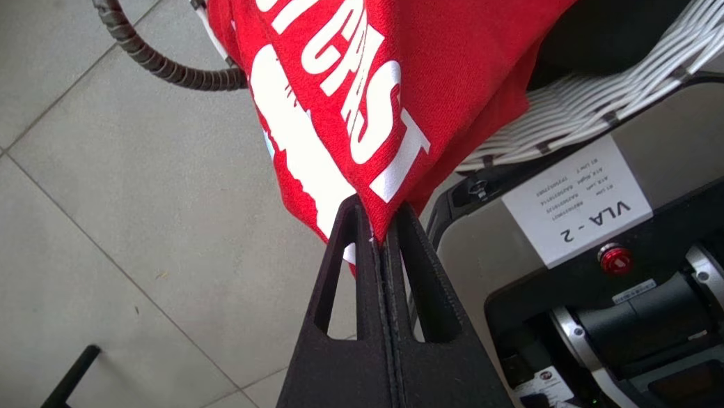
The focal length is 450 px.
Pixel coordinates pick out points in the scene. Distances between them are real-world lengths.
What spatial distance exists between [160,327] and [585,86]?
79.1 centimetres

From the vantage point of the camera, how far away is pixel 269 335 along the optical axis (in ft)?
2.66

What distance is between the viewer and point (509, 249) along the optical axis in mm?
434

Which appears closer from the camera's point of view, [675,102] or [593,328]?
[675,102]

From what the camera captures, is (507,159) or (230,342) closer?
(507,159)

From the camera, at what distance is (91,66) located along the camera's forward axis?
0.63 meters

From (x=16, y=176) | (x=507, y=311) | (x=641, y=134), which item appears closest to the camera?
(x=641, y=134)

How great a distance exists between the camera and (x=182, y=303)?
0.79m

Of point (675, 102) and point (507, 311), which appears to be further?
point (507, 311)

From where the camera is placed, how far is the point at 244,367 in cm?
84.5

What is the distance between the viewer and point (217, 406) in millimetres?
894

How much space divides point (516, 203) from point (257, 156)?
40.5 centimetres

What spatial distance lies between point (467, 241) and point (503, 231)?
0.03m

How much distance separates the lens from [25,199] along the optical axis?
715 millimetres

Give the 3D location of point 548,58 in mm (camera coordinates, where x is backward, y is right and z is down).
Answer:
(-315, 124, -98)

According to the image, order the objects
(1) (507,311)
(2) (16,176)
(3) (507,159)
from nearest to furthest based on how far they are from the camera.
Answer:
1. (3) (507,159)
2. (1) (507,311)
3. (2) (16,176)

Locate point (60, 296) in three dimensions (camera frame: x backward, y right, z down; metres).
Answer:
(-0.797, -0.570, 0.174)

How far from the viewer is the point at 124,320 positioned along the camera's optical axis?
0.81 m

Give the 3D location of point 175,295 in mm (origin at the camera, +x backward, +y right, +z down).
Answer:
(-783, -338, 165)

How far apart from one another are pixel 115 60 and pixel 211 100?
0.472 feet

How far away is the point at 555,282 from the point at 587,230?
0.205ft

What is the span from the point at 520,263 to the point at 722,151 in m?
0.18

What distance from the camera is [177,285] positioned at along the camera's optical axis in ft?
2.54
